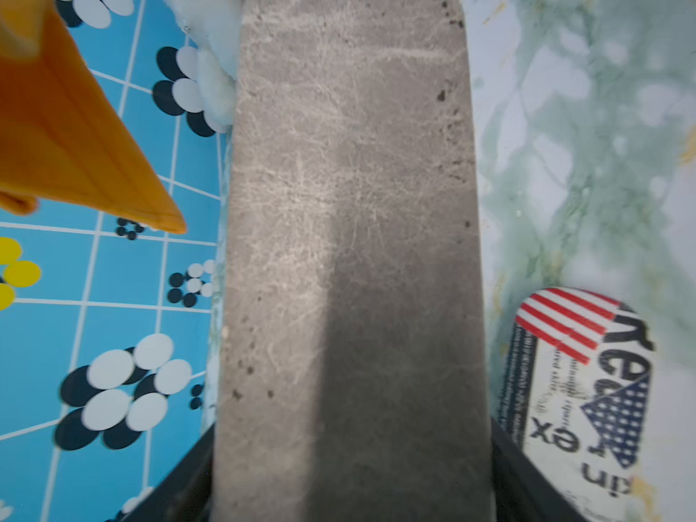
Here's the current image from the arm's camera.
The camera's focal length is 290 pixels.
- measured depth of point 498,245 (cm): 21
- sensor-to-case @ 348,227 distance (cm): 7
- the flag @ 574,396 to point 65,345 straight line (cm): 61
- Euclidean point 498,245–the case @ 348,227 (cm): 17
